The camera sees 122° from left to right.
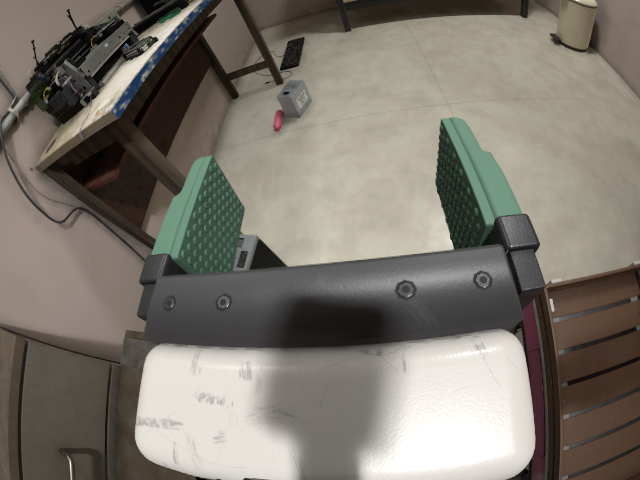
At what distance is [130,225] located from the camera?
86.3 centimetres

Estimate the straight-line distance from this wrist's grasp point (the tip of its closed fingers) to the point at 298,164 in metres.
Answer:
1.171

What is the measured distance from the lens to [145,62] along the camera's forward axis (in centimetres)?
52.0

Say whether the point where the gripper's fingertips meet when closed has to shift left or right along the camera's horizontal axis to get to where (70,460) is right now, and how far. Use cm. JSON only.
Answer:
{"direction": "left", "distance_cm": 35.6}

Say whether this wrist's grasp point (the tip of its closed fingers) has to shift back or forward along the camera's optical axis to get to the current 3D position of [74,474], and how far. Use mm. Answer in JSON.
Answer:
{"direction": "forward", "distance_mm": 99}

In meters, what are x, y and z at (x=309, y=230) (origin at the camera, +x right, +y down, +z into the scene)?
(-0.038, -0.034, 1.088)

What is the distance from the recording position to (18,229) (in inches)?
19.54

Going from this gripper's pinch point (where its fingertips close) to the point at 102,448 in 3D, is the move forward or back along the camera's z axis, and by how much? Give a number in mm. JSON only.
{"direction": "forward", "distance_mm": 192}

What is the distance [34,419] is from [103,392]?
5.62 inches

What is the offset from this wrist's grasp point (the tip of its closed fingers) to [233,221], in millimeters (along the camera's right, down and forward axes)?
(-44, 23, 8)

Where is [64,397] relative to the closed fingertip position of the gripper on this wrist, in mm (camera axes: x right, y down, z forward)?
(-388, 268, 162)

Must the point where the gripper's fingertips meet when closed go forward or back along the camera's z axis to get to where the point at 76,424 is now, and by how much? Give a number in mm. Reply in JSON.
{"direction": "forward", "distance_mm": 165}

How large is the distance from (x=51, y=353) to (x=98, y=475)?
224 mm

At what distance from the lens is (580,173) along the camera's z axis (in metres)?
0.849

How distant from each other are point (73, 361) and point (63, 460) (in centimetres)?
16.6

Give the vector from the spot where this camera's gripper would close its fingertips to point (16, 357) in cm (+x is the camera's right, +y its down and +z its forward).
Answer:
(-41.3, 19.0, 10.5)

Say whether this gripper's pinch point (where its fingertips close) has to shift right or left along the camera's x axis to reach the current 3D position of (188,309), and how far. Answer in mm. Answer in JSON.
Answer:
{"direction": "left", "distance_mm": 38}

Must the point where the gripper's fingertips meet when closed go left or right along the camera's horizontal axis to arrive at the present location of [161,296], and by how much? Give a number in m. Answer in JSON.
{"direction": "left", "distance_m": 0.049}

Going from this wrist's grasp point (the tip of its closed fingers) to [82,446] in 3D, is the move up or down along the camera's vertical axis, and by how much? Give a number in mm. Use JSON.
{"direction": "down", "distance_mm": 357}

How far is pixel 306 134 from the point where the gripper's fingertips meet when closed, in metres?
1.292
